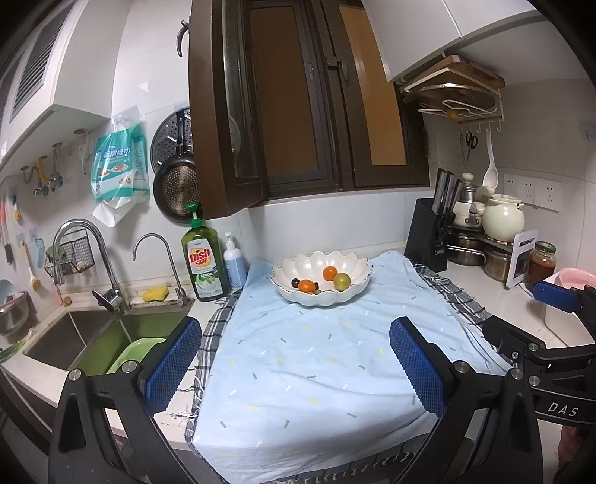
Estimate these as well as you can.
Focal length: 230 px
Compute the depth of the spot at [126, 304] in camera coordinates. 26.4 inches
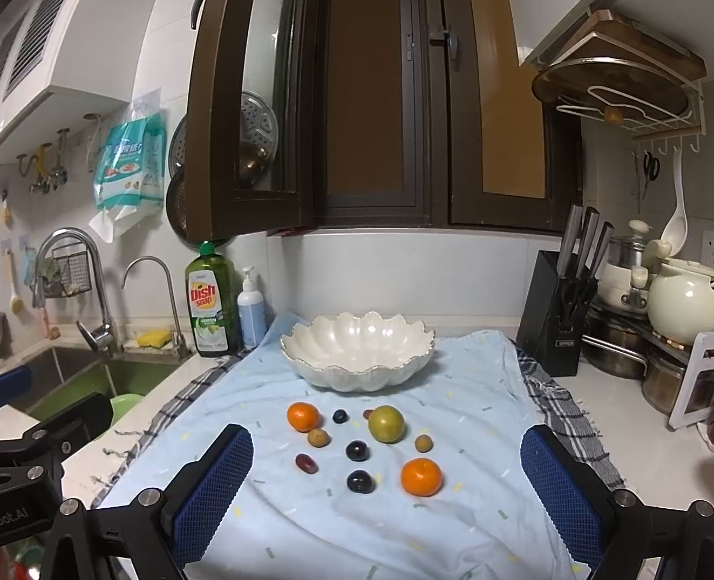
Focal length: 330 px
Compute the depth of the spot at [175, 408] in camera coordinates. 19.1 inches
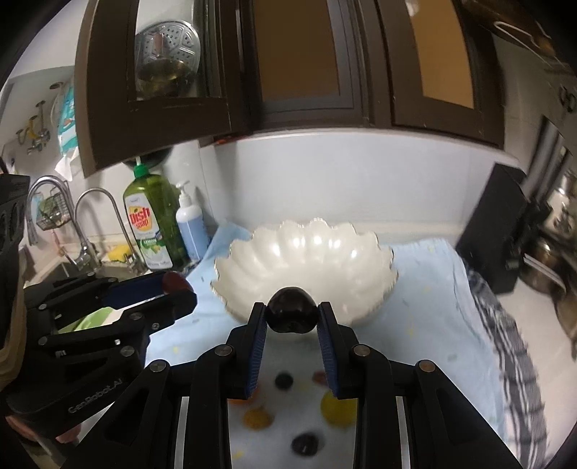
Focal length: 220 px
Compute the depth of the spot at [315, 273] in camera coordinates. 16.0 inches
